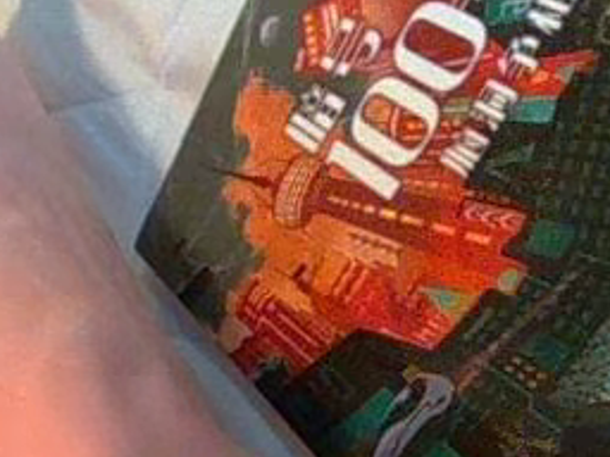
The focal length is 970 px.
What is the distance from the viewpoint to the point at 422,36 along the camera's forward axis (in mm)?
228

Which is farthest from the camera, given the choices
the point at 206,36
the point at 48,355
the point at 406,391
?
the point at 206,36

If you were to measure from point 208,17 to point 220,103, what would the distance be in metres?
0.049

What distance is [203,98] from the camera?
28.3 centimetres

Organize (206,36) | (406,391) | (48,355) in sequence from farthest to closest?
1. (206,36)
2. (406,391)
3. (48,355)

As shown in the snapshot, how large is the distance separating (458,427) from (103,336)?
73 millimetres

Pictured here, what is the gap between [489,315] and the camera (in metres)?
0.197

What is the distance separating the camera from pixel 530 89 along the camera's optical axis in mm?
204

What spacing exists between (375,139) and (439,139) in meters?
0.018

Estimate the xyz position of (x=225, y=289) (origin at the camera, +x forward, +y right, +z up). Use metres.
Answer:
(0.253, -0.021, -0.016)

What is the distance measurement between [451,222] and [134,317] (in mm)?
69

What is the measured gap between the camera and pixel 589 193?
18.8 cm

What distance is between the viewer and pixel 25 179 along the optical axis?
0.210 m

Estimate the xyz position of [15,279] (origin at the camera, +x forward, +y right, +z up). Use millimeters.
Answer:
(176, -54, -9)

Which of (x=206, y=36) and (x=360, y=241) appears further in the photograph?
(x=206, y=36)

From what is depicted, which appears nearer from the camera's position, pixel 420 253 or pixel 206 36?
pixel 420 253

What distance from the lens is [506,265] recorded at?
197 millimetres

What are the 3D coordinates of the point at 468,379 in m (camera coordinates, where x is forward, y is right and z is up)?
(0.196, 0.032, -0.030)

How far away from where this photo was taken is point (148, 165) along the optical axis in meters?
0.316

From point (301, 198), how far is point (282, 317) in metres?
0.030

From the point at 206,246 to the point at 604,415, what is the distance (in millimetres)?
173

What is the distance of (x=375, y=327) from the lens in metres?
0.216
